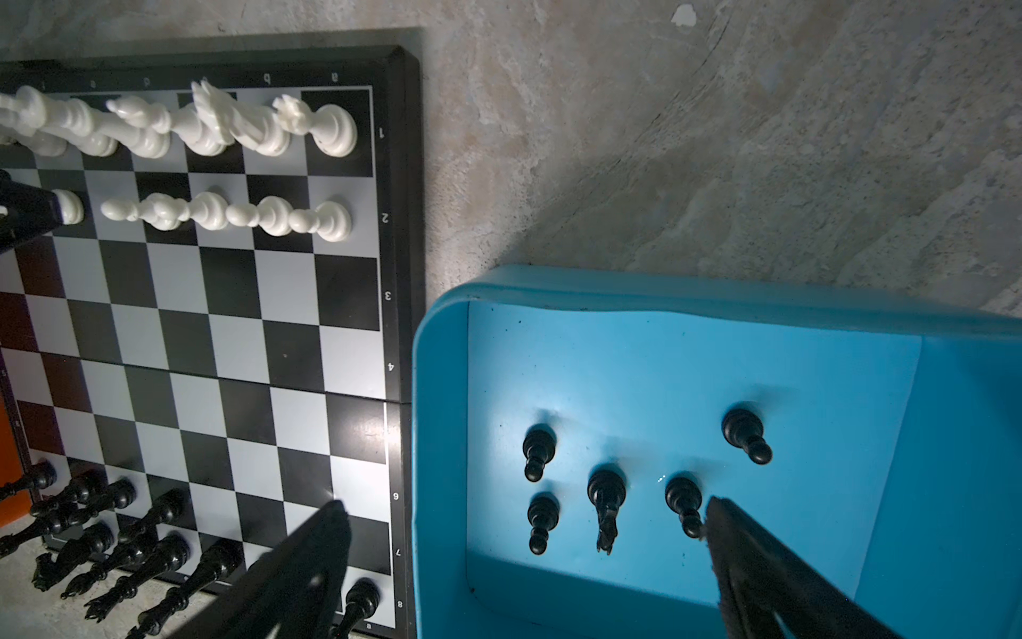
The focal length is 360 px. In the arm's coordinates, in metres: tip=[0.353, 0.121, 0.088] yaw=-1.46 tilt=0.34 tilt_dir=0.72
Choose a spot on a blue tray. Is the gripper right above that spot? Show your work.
Blue tray: at (442, 387)
Where the gripper would land: (553, 396)
Offset right in the picture ≈ -0.040 m
Offset up in the picture ≈ 0.014 m
Picture right, in the arm's axes = (cos(yaw), sin(yaw)) = (cos(-1.46), sin(-1.46)) = (0.111, -0.994)
Picture up, in the arm's axes = (-sin(yaw), cos(yaw)) = (0.994, 0.111)
Move = offset right × picture right + offset up × picture up = -0.040 × (0.111, -0.994) + 0.014 × (0.994, 0.111) = (0.009, 0.041) m
Goal = tip + move = (0.353, 0.121) + (0.009, 0.041) = (0.362, 0.162) m
Length of the move = √(0.009² + 0.041²) = 0.042 m
Lined up (within 0.02 m)? 0.042 ≥ 0.02, so no
